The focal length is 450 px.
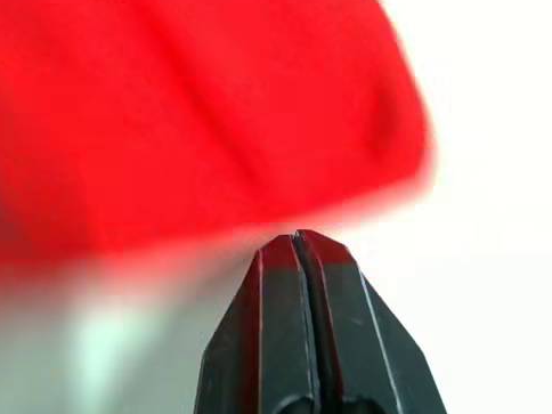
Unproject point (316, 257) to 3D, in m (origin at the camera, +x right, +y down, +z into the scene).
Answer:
(0.007, 0.009, 0.077)

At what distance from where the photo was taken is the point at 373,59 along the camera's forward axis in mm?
112

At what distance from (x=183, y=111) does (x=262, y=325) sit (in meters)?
0.05

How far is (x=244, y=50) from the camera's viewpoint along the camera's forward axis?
0.339 ft

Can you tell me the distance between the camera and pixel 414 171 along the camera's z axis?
108 mm

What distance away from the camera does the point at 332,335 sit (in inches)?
2.49

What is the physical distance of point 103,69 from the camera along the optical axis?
3.70 inches

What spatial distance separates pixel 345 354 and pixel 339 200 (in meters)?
0.05

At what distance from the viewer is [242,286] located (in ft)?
0.25

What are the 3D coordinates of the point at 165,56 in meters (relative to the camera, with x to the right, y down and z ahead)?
(-0.024, -0.033, 0.098)

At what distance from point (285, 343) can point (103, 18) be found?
7.9cm

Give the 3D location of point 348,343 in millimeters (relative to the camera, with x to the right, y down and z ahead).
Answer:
(10, 19, 62)

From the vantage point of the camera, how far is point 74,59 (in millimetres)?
93

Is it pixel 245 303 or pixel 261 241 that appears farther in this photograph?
pixel 261 241

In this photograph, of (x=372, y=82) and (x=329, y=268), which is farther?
(x=372, y=82)

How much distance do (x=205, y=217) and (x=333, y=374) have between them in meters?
0.05

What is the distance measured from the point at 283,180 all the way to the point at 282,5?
0.04 meters

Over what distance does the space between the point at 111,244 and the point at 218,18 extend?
0.06m

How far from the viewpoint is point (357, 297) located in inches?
2.75

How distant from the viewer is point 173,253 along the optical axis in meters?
0.09

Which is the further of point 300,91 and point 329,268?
point 300,91
